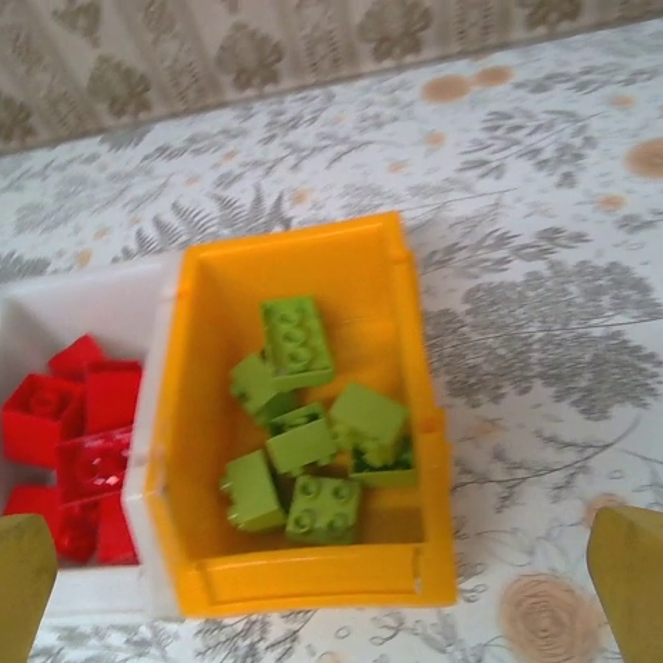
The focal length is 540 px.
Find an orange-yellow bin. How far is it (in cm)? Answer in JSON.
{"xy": [296, 580], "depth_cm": 22.1}
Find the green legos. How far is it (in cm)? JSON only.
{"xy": [311, 428], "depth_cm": 26.5}
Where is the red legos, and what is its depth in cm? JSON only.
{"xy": [76, 428], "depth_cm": 28.7}
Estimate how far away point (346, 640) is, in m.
0.242
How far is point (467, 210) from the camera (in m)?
0.375
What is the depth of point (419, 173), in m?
0.409
